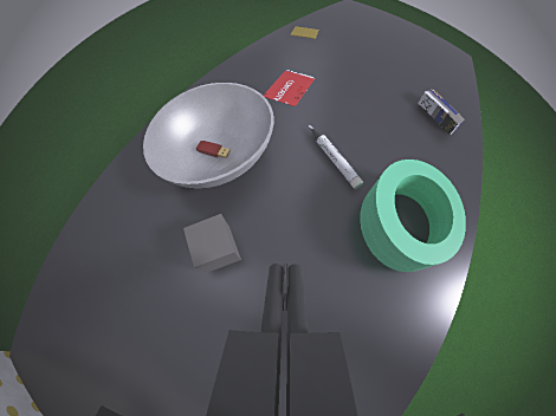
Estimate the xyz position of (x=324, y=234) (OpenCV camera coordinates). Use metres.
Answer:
(0.049, 0.028, 0.237)

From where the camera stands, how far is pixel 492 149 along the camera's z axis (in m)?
1.07

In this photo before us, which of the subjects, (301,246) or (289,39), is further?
(289,39)

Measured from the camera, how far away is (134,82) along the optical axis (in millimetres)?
1312

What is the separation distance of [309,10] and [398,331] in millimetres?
2787

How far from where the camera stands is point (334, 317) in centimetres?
20.4

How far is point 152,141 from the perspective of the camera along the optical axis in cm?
23.4

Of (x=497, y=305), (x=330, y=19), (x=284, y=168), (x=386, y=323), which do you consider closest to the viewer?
(x=386, y=323)

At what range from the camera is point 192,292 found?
0.21 m

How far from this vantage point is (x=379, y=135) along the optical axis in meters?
0.29

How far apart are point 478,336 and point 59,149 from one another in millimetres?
2773

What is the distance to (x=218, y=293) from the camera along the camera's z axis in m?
0.21

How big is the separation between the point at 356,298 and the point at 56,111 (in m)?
2.63

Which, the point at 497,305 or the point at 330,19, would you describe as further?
the point at 497,305

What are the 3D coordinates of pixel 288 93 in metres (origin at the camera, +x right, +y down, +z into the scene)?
(0.015, -0.175, 0.321)

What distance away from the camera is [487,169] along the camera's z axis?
3.298ft

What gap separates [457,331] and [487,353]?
11.89 inches
